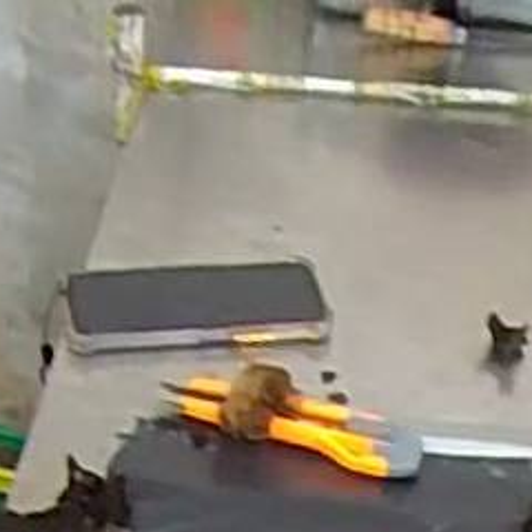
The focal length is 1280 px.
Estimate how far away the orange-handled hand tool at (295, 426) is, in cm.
73.2
